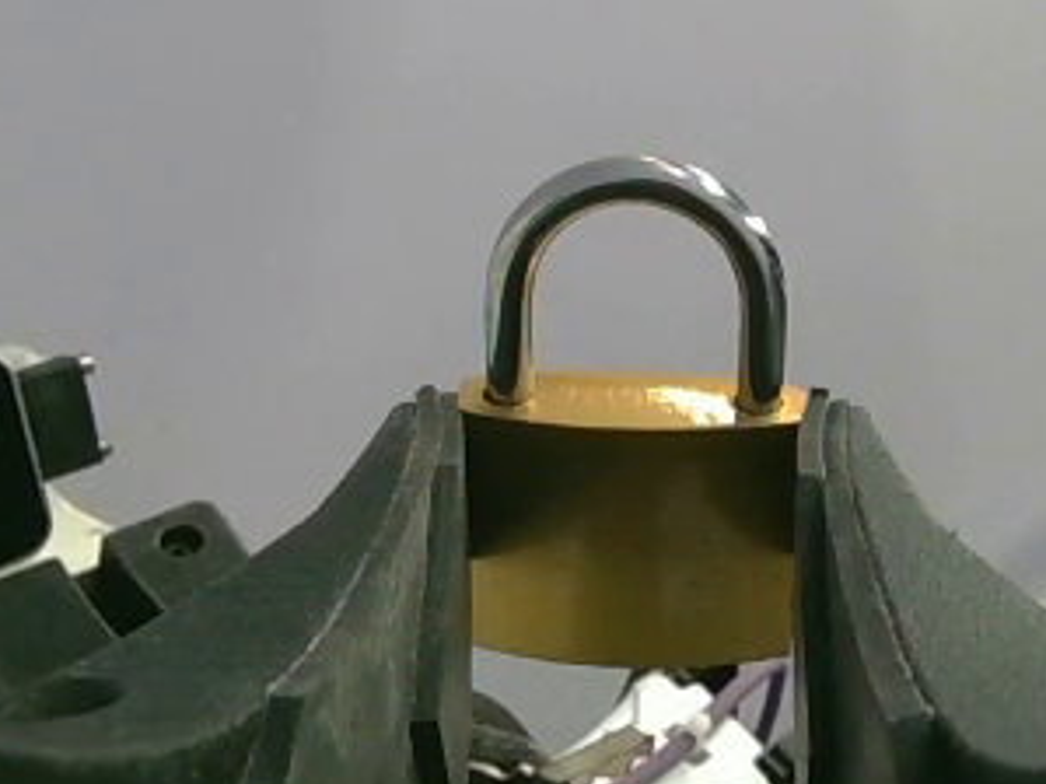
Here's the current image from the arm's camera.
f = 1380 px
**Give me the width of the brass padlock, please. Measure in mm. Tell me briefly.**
My estimate is 34 mm.

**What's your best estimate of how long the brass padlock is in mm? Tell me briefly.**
Roughly 53 mm.

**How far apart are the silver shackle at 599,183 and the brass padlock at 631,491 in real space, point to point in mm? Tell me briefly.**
It comes to 30 mm.

